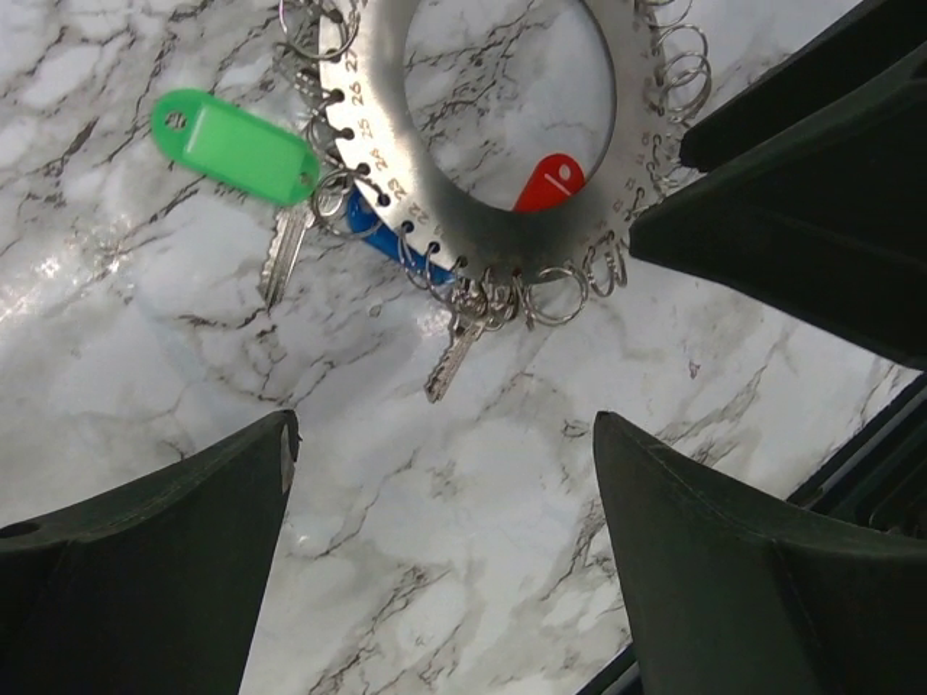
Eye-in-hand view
To give the blue key near (362, 217) more sideways clearance from the green-tagged key near (204, 133), which way should the blue key near (362, 217) be slid in the image, left or right?
(A) left (B) right
Answer: B
With the photo rotated by one half turn, is the blue key near (362, 217) to the right or left of the green-tagged key near (204, 133)?
(A) right (B) left
Answer: B
